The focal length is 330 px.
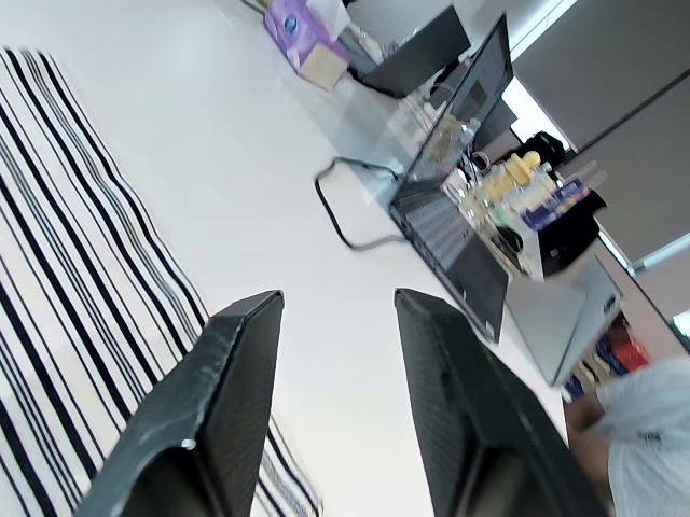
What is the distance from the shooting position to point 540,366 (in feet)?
1.840

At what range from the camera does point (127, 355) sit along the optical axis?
163 millimetres

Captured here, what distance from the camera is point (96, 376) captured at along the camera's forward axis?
15.1cm

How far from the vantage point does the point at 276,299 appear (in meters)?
0.094

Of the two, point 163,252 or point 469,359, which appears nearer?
point 469,359

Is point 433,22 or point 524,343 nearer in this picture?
point 524,343

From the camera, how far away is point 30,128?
0.626 feet

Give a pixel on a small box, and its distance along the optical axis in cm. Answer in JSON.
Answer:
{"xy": [303, 31], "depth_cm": 51.8}

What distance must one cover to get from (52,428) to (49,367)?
0.026 meters

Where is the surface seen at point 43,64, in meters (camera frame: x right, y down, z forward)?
(-0.207, -0.148, 0.220)

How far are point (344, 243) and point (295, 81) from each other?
0.330 metres

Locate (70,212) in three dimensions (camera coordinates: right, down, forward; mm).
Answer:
(-151, -36, 181)

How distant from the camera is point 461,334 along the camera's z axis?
0.225 ft

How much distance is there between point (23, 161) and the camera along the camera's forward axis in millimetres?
178

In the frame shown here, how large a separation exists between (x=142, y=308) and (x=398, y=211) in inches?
14.74

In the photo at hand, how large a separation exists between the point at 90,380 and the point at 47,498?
0.152 feet

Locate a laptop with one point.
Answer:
[453,128]

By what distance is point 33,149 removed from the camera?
0.609 ft

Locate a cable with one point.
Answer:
[330,212]

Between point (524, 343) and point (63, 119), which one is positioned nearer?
point (63, 119)
